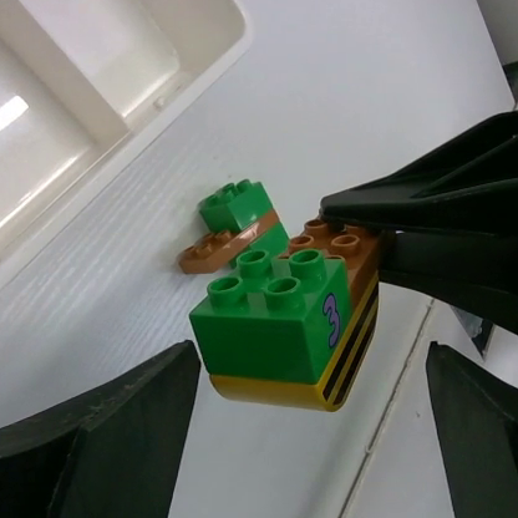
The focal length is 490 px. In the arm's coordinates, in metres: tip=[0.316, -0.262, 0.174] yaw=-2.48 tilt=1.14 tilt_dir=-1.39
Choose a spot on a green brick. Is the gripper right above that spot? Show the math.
Green brick: pixel (270, 320)
Going straight down, the gripper lands at: (310, 353)
Offset right in the picture: about -0.032 m
Offset up in the picture: about 0.010 m
Picture right, in the arm's axes = (cos(yaw), sin(yaw)) = (cos(-2.48), sin(-2.48)) = (-0.789, -0.614)
Picture up, in the arm's axes = (-sin(yaw), cos(yaw)) = (0.614, -0.789)
Move = offset right * picture right + offset up * picture up = -0.032 * (-0.789, -0.614) + 0.010 * (0.614, -0.789) = (0.031, 0.012) m
New position = tip + move = (0.316, -0.262) + (0.031, 0.012) = (0.347, -0.250) m
Length of the move = sqrt(0.031^2 + 0.012^2) = 0.033 m
Lined up (within 0.02 m)? 0.033 >= 0.02, so no
